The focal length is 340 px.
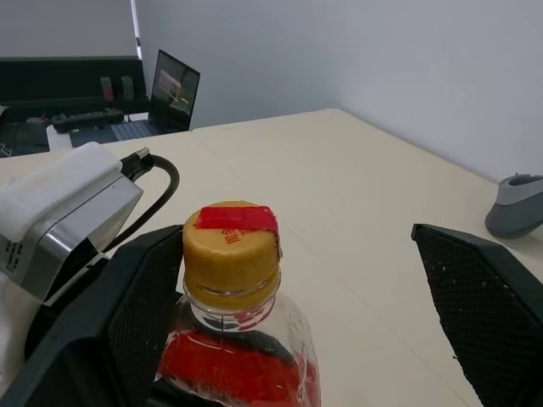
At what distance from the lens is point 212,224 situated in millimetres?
92

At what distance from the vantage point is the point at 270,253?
9.0 centimetres

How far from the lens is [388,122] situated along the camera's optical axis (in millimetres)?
740

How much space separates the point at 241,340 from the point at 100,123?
3.347 feet

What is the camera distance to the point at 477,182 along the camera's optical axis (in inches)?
22.42

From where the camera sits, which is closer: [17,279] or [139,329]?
[139,329]

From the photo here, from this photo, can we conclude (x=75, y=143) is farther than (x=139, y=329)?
Yes

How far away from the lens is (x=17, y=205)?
0.295 feet

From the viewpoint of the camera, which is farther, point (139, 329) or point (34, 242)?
point (34, 242)

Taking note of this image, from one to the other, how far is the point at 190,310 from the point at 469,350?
78 mm

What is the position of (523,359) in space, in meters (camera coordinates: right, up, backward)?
(0.047, -0.029, -0.061)

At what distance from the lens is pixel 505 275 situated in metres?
0.067

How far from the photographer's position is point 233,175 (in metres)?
0.532

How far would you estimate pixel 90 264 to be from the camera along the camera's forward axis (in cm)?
13.1

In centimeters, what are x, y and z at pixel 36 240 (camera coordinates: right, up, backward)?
(-6.4, -1.1, -9.1)

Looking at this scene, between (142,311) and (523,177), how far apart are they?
0.491 m

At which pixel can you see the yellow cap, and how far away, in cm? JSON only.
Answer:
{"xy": [232, 251], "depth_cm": 8.4}
